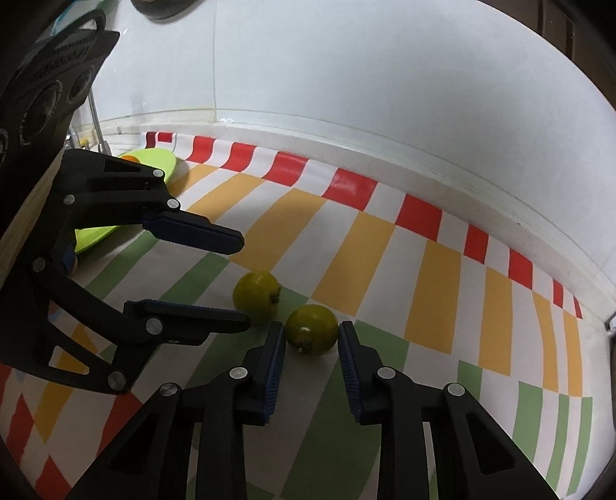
| the point at (x=489, y=223) z distance from camera | 19.6 cm |
| the point at (x=407, y=84) depth estimate | 15.8 cm |
| the point at (x=303, y=101) depth (from camera) | 21.1 cm |
| the point at (x=489, y=223)–the point at (x=407, y=84) distance | 16.1 cm |
| true distance the point at (x=411, y=240) to the point at (x=505, y=247) | 12.1 cm |
| the point at (x=505, y=247) observed depth | 19.3 cm |
| front-most of the point at (x=324, y=341), the point at (x=411, y=240) | the point at (x=324, y=341) |
